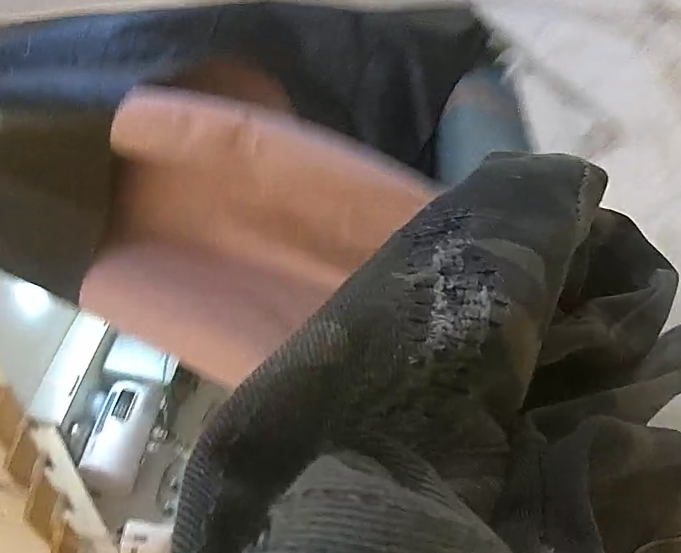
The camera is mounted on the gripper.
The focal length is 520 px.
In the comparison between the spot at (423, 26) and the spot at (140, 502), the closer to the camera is the spot at (423, 26).
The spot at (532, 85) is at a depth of 594 millimeters.
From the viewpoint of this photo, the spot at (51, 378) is 2458 millimeters away.
